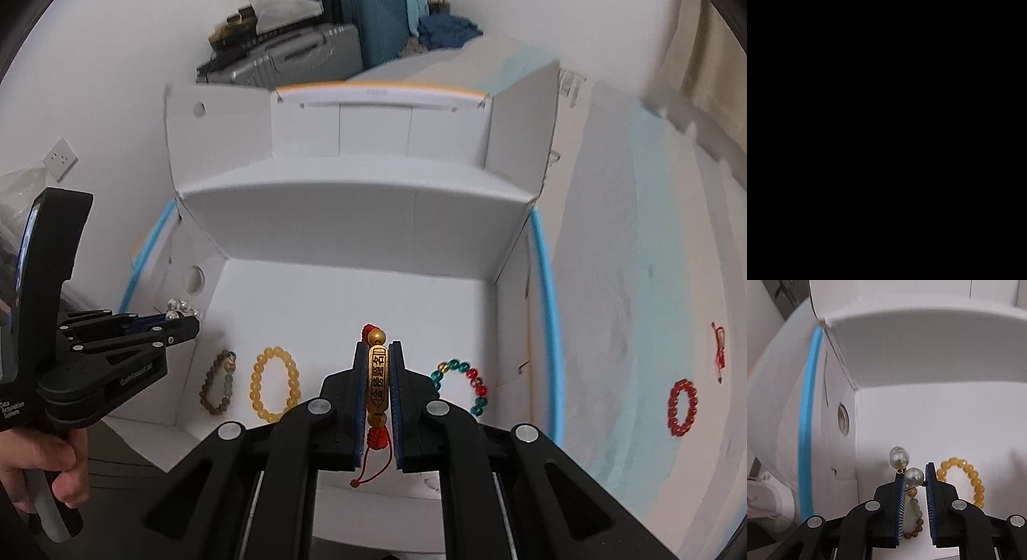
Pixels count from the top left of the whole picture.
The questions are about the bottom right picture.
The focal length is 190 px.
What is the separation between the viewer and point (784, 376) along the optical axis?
0.276 metres

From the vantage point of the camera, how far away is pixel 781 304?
0.523 m

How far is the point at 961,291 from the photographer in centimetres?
29.0

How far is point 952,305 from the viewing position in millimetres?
131

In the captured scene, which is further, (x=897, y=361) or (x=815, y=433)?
(x=897, y=361)

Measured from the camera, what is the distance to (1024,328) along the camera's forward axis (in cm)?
13.5

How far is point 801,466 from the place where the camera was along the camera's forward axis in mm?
101

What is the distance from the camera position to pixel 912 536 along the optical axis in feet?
0.595

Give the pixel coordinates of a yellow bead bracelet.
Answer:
(965, 479)

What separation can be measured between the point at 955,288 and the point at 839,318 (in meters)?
0.286

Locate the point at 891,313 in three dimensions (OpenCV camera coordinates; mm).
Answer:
(1, -86, 135)

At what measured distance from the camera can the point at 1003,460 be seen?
0.198 meters

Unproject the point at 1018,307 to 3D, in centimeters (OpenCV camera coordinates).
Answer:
(27.5, -25.5, 28.3)

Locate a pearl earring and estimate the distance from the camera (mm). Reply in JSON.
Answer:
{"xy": [915, 477], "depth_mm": 115}

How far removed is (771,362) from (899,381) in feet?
0.843

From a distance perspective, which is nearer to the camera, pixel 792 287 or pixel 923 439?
pixel 923 439

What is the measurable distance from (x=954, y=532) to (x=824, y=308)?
182 mm

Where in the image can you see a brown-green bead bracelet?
(914, 518)

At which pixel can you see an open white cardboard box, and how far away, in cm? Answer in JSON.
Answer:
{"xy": [947, 409], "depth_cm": 22.7}

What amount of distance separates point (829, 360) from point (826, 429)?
6.2cm
